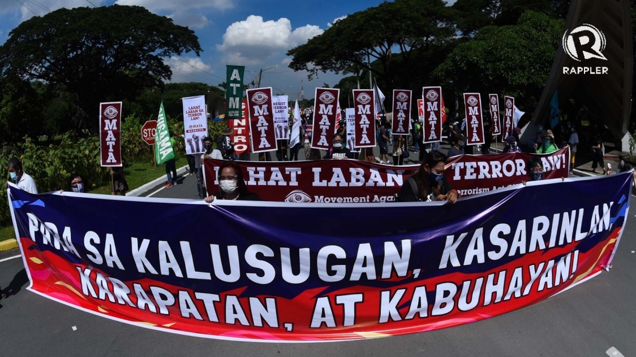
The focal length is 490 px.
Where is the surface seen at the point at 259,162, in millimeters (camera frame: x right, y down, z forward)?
(-1059, -292, 8797)

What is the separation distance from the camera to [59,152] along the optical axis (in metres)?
12.9

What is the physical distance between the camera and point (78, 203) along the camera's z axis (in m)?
4.73

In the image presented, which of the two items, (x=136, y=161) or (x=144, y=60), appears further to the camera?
(x=144, y=60)

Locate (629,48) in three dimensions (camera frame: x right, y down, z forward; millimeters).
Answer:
(10542, -4414, 16469)

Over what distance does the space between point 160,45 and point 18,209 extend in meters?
36.3

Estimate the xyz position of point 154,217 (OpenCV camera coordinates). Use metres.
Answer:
(-1.47, 0.35, 4.38)

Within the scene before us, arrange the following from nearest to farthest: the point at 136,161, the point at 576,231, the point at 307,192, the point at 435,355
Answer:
the point at 435,355 < the point at 576,231 < the point at 307,192 < the point at 136,161

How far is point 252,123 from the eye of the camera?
10.8 m

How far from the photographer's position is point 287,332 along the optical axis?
432 cm

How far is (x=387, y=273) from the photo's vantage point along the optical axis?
4.29 m

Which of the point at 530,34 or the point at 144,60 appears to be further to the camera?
the point at 144,60

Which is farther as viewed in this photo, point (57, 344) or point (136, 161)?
point (136, 161)

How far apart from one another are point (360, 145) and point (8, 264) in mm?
7753

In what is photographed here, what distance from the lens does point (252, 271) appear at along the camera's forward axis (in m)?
4.24

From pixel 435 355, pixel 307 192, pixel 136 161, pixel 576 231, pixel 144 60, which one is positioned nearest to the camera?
pixel 435 355

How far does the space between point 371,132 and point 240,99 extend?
3.49 m

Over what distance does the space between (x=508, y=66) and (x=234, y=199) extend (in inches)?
895

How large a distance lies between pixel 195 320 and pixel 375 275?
1705 millimetres

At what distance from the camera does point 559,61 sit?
1750 cm

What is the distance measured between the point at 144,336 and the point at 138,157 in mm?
18822

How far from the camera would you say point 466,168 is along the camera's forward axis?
30.2ft

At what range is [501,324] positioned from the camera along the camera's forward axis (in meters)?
4.57
